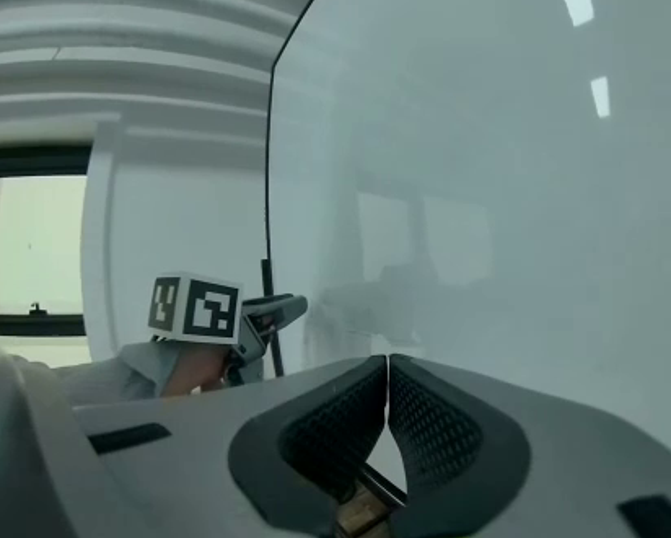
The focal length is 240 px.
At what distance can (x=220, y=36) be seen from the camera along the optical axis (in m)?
0.718

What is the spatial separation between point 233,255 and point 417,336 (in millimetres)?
1084

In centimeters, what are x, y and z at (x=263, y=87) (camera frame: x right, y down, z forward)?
(-40.8, -89.5, 105.8)

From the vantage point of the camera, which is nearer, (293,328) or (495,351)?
(495,351)

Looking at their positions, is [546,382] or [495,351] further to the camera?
[495,351]

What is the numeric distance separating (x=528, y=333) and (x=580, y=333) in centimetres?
3.2

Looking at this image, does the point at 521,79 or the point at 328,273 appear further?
the point at 328,273

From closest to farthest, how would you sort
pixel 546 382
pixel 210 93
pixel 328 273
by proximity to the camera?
pixel 546 382
pixel 328 273
pixel 210 93

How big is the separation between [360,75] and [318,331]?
0.367 m

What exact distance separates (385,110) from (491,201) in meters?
0.151

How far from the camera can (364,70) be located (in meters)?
0.236

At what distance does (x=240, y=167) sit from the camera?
1.135m

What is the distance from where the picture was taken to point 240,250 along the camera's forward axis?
1.152m

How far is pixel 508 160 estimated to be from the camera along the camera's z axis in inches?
4.68

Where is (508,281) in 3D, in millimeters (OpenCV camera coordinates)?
(108, 11, 132)

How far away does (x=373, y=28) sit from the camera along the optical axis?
0.213 metres

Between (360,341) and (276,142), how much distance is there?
0.494m

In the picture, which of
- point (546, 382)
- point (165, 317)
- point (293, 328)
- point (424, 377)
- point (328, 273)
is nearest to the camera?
point (424, 377)

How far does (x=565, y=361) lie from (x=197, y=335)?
11.33 inches

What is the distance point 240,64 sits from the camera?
887 millimetres

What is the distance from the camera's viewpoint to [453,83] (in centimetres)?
14.2

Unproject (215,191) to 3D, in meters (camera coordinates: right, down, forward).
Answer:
(-0.567, -0.342, 1.095)

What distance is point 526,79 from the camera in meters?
0.095
